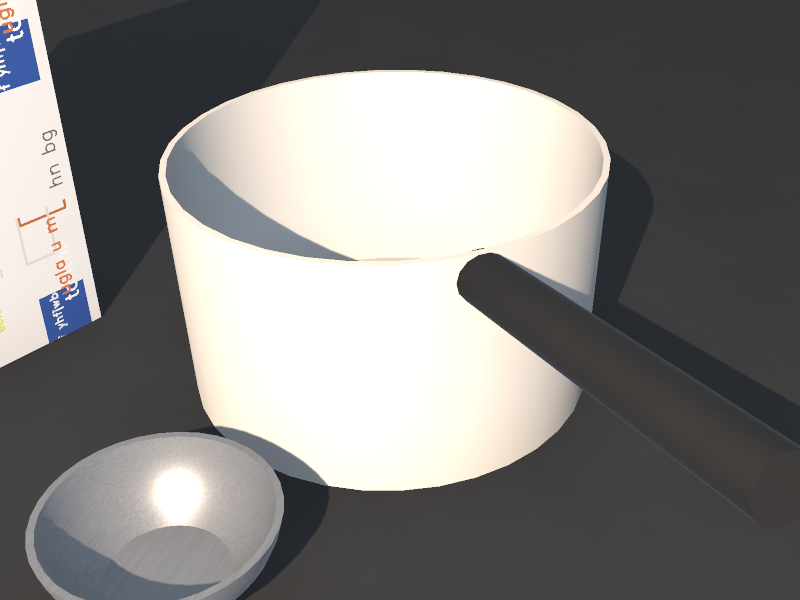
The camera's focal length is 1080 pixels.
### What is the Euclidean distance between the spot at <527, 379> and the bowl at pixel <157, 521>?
Approx. 16.5 cm

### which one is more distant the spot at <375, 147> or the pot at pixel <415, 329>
The spot at <375, 147>

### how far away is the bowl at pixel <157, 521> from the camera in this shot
Approx. 44.4 cm

